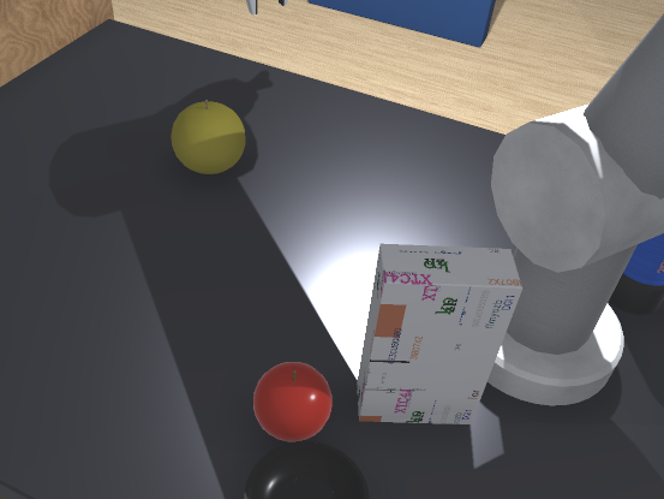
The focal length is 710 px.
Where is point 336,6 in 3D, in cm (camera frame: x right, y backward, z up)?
(1.8, -277.9, 95.1)

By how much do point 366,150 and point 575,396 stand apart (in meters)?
0.38

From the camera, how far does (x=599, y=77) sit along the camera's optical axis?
2549 mm

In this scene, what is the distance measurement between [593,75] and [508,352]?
2237 mm

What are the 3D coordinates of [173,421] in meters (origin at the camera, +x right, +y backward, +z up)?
(-0.126, -0.557, -0.136)

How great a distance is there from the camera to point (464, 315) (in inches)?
19.00

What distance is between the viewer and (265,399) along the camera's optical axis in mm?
523

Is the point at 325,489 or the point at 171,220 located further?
the point at 171,220

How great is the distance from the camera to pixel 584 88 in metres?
2.48

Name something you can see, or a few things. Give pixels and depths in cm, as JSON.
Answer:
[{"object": "box", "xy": [434, 331], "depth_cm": 49.3}]

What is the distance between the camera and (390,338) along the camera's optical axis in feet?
1.63

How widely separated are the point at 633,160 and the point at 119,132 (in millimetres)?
593

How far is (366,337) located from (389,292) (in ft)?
0.28

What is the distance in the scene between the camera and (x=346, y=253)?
712 millimetres

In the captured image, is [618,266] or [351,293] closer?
[618,266]

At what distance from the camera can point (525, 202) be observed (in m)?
0.51

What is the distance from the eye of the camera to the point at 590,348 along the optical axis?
23.61 inches

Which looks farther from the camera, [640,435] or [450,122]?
[450,122]
